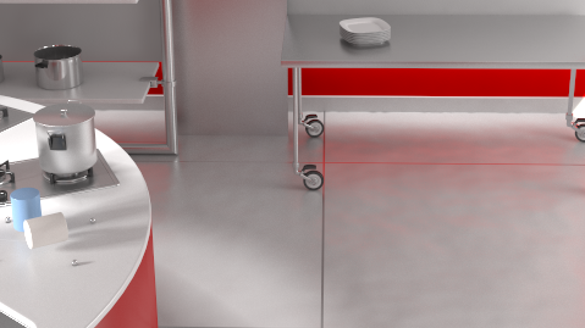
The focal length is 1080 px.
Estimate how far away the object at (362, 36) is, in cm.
523.6
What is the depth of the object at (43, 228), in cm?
295.3
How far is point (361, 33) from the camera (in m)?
5.219
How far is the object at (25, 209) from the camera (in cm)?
305.0
